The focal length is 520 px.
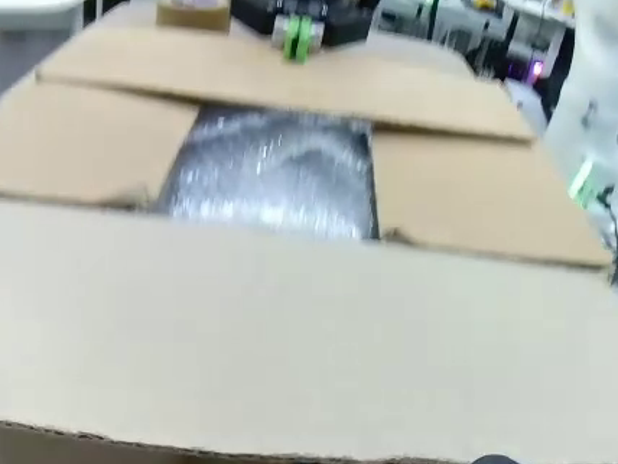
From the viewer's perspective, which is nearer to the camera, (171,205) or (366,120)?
(171,205)

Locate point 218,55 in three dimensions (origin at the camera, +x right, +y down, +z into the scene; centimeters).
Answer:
(-6.7, -13.0, 36.5)

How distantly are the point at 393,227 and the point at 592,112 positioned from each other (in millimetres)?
616

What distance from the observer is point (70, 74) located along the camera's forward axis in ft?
1.015

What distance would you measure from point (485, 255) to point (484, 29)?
2.182 m

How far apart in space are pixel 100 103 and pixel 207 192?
10.0 cm

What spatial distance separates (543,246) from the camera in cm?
23.6

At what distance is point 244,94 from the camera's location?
31.0 centimetres

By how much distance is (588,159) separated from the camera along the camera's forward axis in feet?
2.392

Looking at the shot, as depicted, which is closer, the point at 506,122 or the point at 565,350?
the point at 565,350

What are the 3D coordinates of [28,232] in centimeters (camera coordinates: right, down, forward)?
(-10.9, -0.2, 18.2)

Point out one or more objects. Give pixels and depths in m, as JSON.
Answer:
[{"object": "brown tape roll", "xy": [194, 6], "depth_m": 0.659}]

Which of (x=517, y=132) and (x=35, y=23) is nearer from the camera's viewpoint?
(x=517, y=132)

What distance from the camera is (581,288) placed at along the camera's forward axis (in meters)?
0.204

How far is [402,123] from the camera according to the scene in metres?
0.318

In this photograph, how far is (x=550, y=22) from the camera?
2137 millimetres

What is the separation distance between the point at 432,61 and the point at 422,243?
66.2cm

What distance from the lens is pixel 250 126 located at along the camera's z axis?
0.996ft
